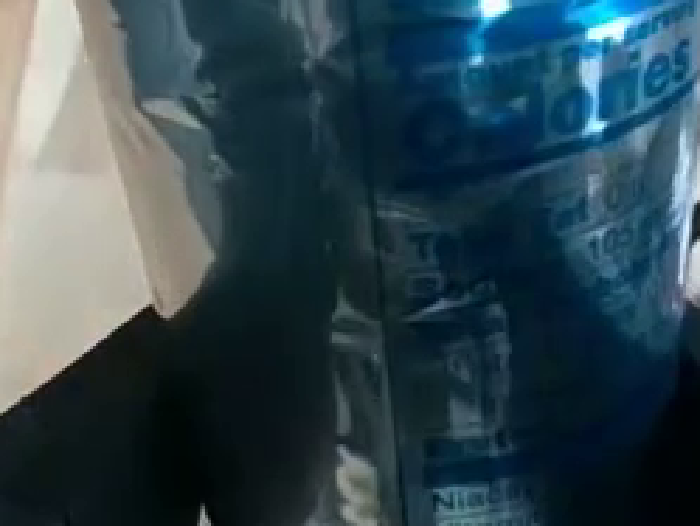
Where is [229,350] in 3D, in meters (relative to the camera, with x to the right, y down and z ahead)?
(-0.010, 0.007, 0.077)

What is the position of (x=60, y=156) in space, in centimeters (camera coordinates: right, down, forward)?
(-12.6, -4.7, 39.6)

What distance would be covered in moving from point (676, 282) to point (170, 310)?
0.045 meters

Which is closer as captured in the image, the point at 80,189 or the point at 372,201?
the point at 372,201

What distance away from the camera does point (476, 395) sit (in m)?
0.072

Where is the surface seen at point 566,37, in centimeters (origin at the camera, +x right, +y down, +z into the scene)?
(1.5, -1.6, 6.2)

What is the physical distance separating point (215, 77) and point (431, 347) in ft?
0.084

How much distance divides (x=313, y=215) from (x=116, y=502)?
0.087ft

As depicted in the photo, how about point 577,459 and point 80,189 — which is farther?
point 80,189

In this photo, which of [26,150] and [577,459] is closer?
[577,459]

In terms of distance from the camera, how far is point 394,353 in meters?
0.071

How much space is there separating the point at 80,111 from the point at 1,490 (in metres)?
0.369

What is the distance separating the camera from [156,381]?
0.081 m

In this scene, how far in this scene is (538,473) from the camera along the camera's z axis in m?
0.077

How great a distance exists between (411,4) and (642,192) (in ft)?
0.082

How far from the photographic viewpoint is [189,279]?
0.248 feet

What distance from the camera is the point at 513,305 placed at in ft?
0.228

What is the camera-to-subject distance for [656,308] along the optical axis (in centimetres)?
7.7

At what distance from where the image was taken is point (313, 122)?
0.063 meters

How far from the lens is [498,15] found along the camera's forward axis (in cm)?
6.0

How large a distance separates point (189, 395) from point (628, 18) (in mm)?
50
